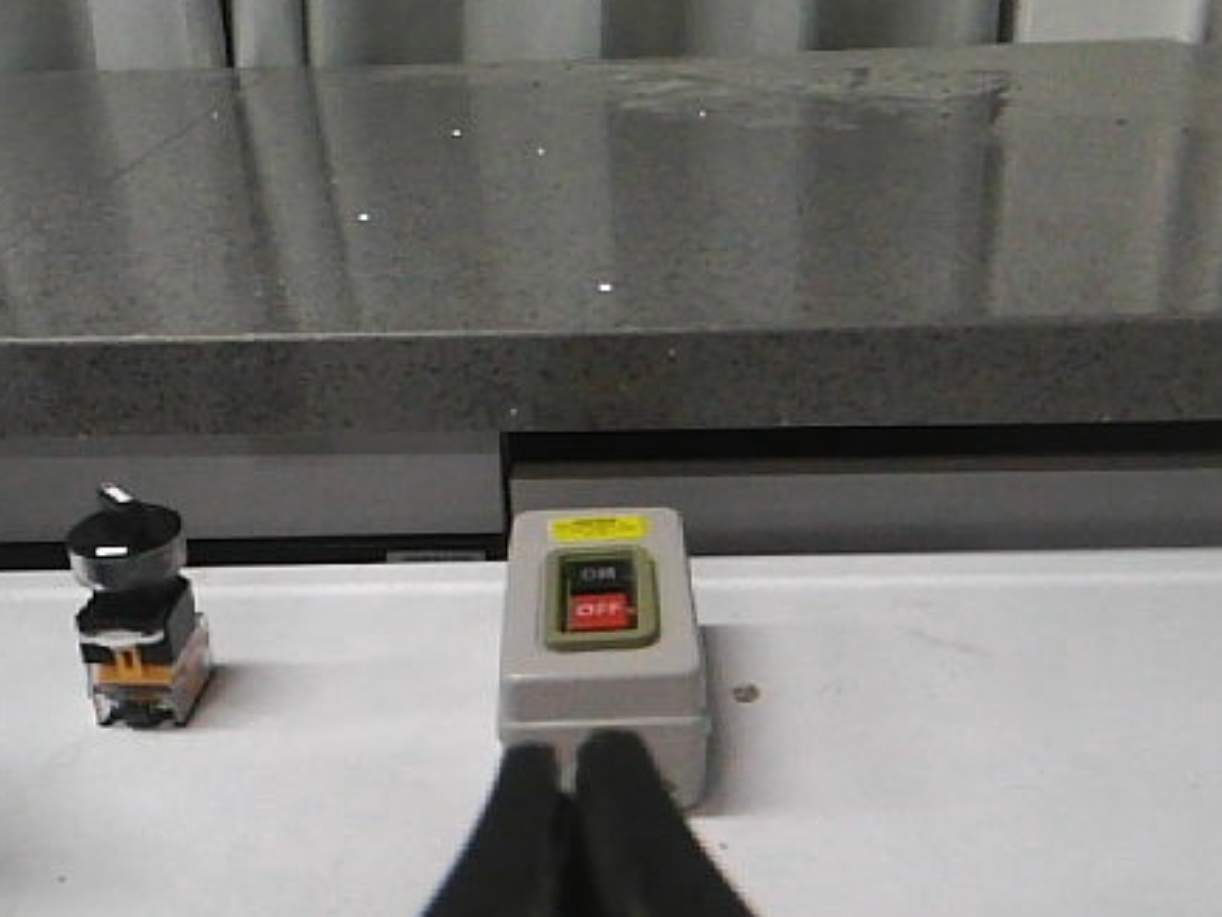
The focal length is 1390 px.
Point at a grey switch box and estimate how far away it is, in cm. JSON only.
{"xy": [599, 619], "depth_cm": 39.8}
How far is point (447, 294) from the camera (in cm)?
53.5
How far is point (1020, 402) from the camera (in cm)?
49.3
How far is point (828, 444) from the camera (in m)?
0.525
